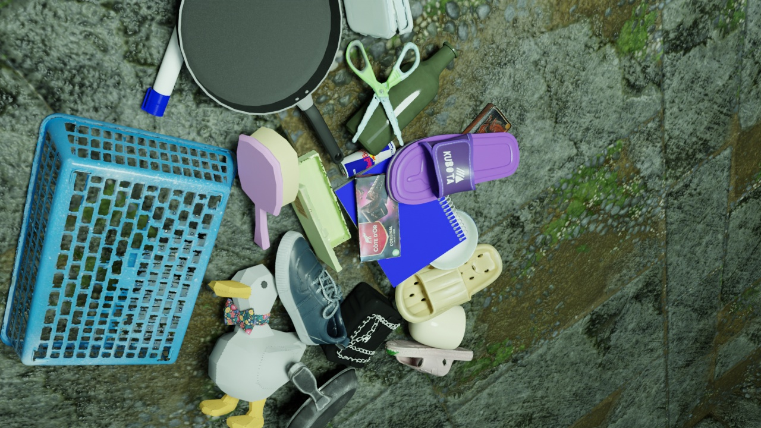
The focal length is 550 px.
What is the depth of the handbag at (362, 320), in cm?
104.9
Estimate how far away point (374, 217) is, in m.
0.921
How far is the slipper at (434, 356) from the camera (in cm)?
118.8
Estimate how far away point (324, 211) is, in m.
0.853
